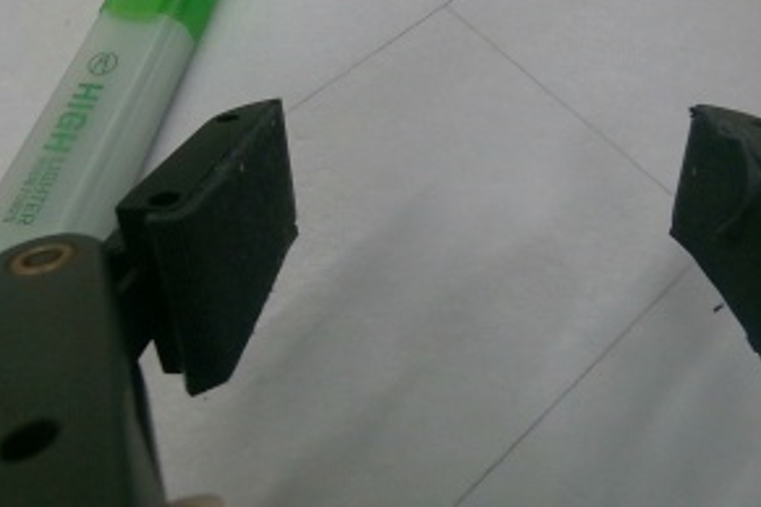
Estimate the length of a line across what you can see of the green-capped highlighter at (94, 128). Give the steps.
Real size ≈ 2.5 cm
Endpoints: (47, 102), (144, 157)
Size in the image = sqrt((144 - 47)^2 + (157 - 102)^2) = 112 px
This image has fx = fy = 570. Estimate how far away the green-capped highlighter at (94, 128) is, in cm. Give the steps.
Depth = focal length * real size / size in the image = 570 * 2.5 / 112 = 12.7 cm
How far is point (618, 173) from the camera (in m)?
0.13
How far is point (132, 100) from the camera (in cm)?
13.3
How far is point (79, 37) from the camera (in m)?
0.16
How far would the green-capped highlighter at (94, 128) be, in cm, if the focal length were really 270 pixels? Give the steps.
Depth = focal length * real size / size in the image = 270 * 2.5 / 112 = 6.0 cm
